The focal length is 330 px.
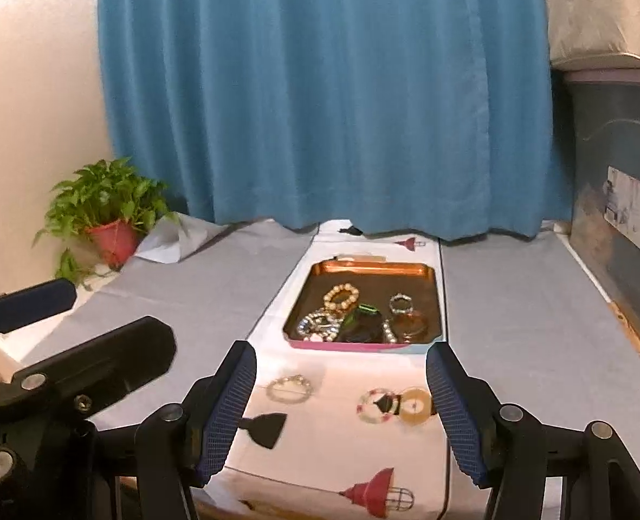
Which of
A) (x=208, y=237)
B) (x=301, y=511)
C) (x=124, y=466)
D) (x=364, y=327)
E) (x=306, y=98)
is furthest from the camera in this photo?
(x=208, y=237)

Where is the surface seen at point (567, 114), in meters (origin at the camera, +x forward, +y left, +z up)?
(0.581, -0.588, 0.354)

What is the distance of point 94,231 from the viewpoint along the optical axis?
76.0cm

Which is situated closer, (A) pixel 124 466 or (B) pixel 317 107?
(A) pixel 124 466

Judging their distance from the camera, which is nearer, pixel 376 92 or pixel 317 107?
pixel 376 92

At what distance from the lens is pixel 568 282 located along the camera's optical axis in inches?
21.29

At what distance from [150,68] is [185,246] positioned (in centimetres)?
54.8

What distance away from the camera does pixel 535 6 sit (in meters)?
0.438

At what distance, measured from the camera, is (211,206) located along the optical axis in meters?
0.949

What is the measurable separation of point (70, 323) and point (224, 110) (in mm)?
660

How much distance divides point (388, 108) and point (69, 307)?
701mm

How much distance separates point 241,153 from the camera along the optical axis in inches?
34.25

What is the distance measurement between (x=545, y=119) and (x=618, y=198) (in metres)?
0.240

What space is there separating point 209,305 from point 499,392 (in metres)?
0.539

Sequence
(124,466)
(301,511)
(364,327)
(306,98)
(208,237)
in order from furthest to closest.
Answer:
1. (208,237)
2. (306,98)
3. (364,327)
4. (301,511)
5. (124,466)

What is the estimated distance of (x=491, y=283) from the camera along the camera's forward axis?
0.595 m

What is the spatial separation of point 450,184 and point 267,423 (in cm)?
59.2

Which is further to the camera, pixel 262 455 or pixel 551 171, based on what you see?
pixel 551 171

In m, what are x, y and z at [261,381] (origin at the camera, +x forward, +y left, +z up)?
(0.450, 0.085, -0.173)

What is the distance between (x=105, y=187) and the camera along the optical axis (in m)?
0.737

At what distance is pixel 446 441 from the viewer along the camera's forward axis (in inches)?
12.79

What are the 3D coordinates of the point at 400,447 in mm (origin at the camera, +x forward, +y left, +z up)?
(330, -89, -215)

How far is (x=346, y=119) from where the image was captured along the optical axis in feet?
2.435
